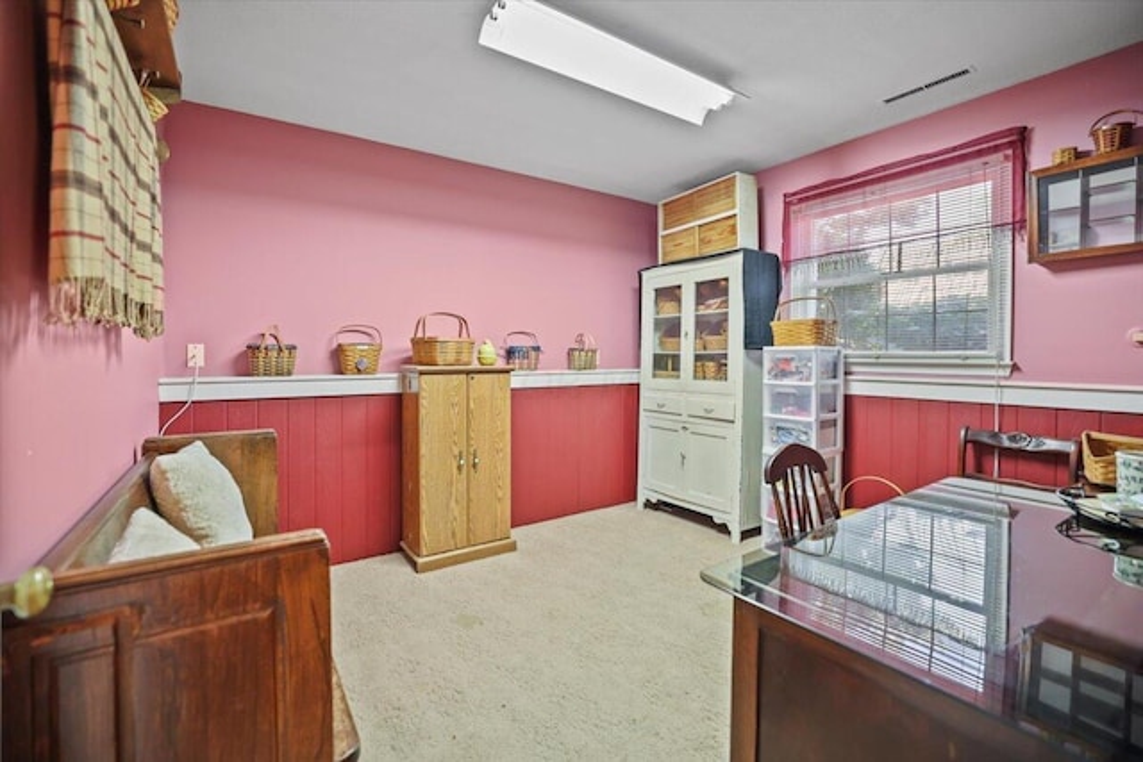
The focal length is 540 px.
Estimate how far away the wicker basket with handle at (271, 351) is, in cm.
284.6
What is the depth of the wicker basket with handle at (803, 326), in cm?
314.5
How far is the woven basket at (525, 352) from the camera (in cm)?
370.3
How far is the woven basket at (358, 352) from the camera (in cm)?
310.0
